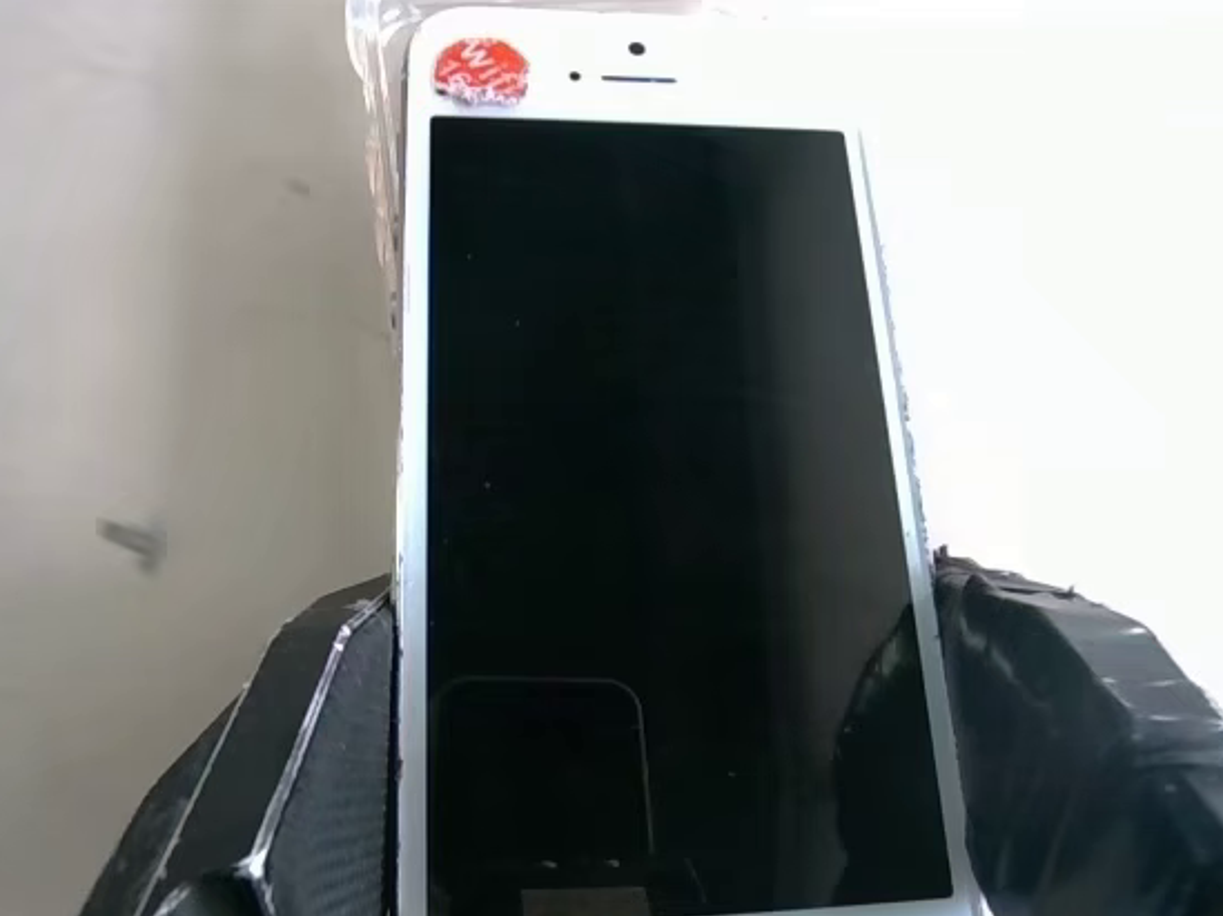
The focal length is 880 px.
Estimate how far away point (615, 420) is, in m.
0.094
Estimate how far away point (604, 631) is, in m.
0.086
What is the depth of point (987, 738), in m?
0.079
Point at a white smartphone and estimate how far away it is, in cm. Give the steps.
Location: (662, 551)
Endpoints: (399, 536), (918, 536)
Apparent size = 918 − 399 = 519 px
Actual size ≈ 5.4 cm
Depth = focal length × actual size ÷ apparent size = 880 × 5.4 ÷ 519 = 9.2 cm
